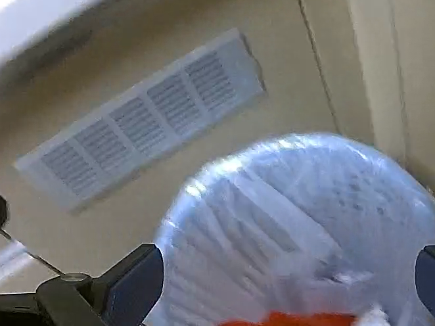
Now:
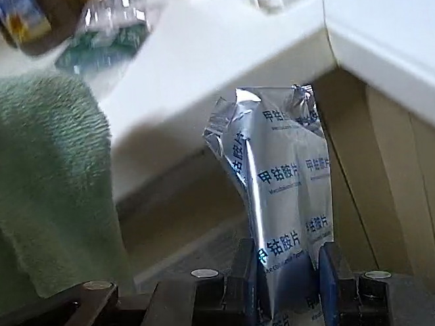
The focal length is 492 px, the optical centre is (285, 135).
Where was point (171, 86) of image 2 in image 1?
out of view
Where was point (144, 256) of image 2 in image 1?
[81, 101]
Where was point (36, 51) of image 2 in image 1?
out of view
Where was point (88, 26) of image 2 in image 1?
out of view
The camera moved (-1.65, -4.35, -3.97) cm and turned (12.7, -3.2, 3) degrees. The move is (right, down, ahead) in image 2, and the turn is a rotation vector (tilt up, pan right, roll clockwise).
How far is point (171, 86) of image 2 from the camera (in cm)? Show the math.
Same point in image 1: out of view, so can't triangulate
Depth by eye ≈ 38.5 cm
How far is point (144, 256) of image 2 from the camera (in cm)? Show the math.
Same point in image 1: (81, 101)
Lens distortion: too large to triangulate
Depth by eye ≈ 42.2 cm
